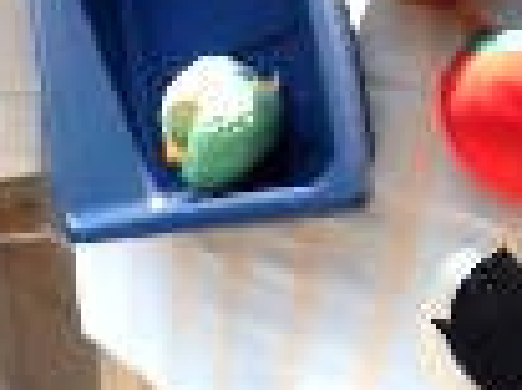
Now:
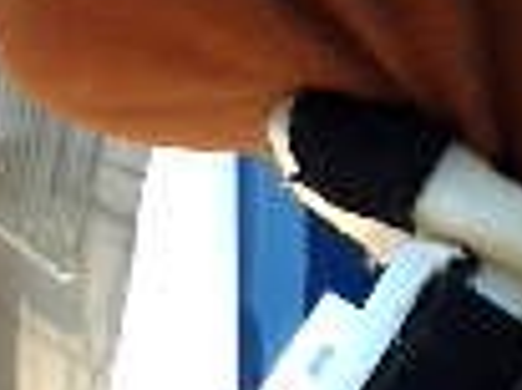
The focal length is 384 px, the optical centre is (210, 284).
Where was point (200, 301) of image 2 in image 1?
hidden
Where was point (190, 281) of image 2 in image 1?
hidden
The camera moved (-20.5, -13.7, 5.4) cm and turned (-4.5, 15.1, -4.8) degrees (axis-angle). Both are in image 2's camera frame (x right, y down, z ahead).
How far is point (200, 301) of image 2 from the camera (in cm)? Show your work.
Match in image 1: hidden, so can't triangulate
Depth by eye ≈ 31.0 cm
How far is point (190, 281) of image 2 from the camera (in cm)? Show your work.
Match in image 1: hidden, so can't triangulate
Depth by eye ≈ 30.8 cm
